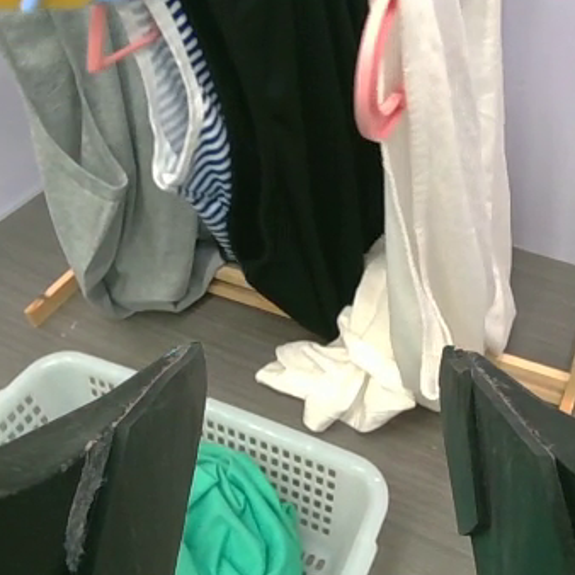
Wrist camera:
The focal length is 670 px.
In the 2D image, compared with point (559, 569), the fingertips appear higher.
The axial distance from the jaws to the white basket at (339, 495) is 5.3 in.
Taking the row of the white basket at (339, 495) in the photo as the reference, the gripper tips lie above it.
